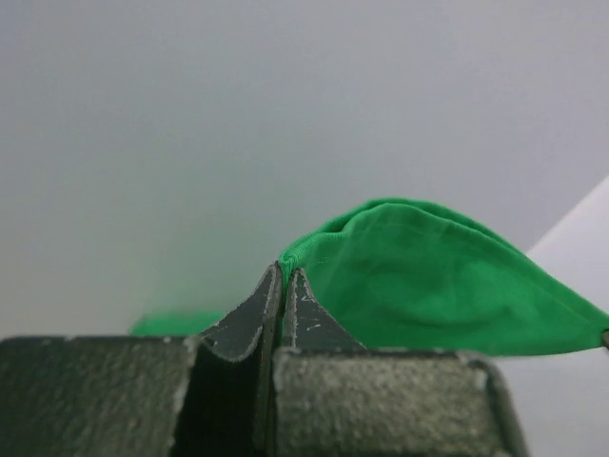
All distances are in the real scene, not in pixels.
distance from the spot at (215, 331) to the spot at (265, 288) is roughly 3.4cm
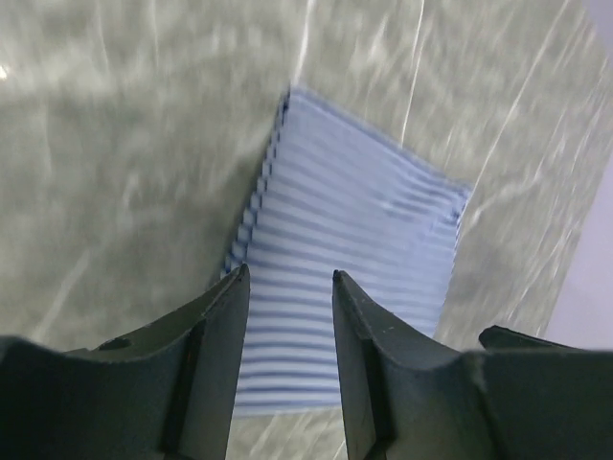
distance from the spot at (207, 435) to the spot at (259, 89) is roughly 18.1cm
